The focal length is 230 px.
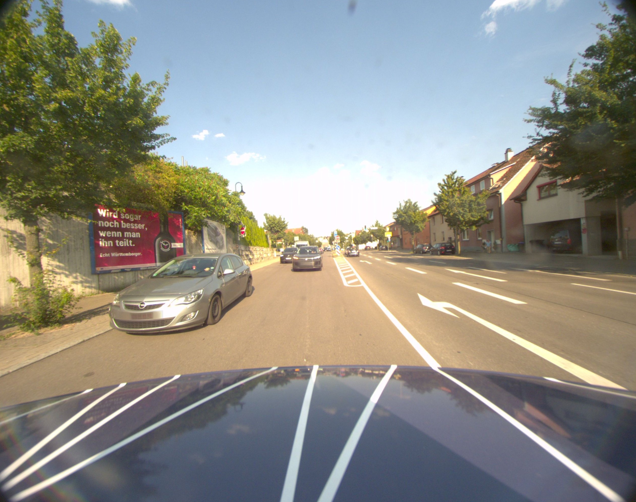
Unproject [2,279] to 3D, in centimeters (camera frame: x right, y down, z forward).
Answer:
(-919, 83, 664)

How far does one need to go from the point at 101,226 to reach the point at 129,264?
1753 mm

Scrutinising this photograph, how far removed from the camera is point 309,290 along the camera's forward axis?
28.9 ft

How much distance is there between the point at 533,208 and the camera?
59.9 ft

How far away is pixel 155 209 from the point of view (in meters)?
10.2

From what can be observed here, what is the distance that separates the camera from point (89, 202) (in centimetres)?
560

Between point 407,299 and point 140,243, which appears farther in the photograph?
point 140,243

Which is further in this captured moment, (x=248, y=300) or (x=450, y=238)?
(x=450, y=238)

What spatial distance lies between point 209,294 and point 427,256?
29.5 metres

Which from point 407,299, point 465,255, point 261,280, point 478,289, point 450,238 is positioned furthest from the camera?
point 450,238

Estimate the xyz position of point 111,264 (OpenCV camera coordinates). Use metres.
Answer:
(-8.11, 0.54, 8.98)

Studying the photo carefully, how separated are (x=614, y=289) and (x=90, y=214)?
16.2 m

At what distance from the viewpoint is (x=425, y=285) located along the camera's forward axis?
30.9 ft

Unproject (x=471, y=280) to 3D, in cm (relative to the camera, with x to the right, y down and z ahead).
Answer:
(671, 130, 1013)

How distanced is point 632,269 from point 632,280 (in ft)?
11.5

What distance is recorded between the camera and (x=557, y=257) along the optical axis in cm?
1661

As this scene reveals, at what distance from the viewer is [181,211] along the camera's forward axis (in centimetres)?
1299

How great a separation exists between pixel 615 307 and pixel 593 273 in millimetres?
7661

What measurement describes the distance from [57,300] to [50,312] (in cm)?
35

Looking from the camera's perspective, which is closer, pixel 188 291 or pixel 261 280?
pixel 188 291

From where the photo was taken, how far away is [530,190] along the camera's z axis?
18398 millimetres

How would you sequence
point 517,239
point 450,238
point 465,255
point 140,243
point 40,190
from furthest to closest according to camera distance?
point 450,238 > point 465,255 > point 517,239 > point 140,243 > point 40,190

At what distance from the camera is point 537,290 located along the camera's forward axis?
7.88m
